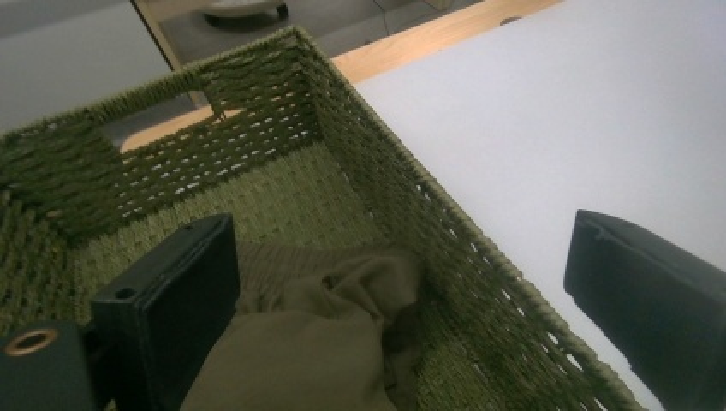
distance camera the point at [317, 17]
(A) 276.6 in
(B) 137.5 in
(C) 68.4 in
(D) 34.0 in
C
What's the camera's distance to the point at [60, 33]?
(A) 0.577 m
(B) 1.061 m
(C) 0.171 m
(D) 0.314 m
B
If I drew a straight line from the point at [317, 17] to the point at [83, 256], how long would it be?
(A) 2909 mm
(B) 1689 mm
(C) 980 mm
B
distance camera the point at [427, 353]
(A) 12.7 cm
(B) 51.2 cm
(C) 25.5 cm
C
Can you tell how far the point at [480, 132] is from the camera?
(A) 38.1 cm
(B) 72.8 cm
A
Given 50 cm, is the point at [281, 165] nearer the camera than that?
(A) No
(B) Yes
B
